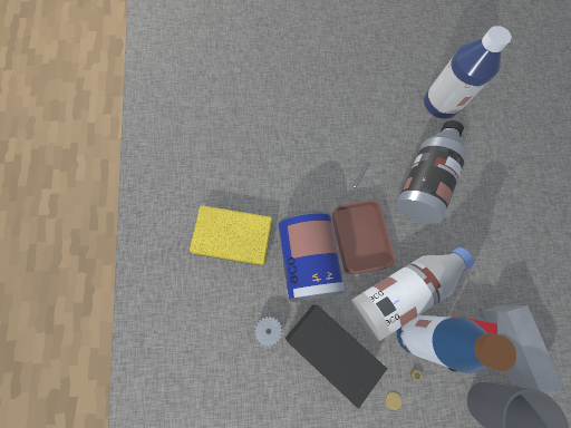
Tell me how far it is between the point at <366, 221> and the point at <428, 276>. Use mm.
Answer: Around 120 mm.
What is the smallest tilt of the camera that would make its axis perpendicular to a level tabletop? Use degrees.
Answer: Around 16°.
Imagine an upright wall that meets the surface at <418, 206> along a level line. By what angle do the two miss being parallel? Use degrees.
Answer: Around 2°.
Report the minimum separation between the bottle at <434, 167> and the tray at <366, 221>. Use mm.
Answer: Around 22 mm.
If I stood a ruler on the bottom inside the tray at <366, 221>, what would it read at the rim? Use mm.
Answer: Around 18 mm.
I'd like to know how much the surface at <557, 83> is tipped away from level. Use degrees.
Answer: Around 0°.
